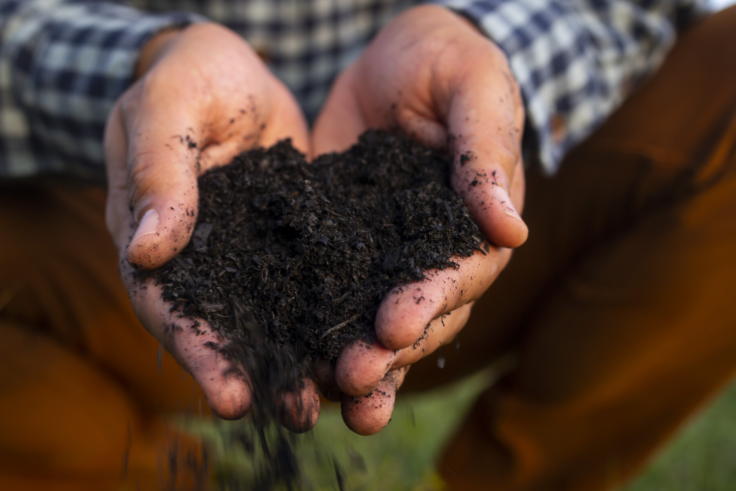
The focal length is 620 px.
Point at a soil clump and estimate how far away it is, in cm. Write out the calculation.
Position in the image: (315, 240)
Endpoints: (163, 295), (457, 195)
Size in pixels = √((457 − 163)² + (295 − 195)²) = 311 px
True size ≈ 11.5 cm
Distance from the camera = focal length × true size / size in pixels = 620 × 11.5 / 311 = 22.9 cm
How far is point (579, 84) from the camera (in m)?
0.295
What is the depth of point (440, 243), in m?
0.216
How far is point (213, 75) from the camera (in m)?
0.259
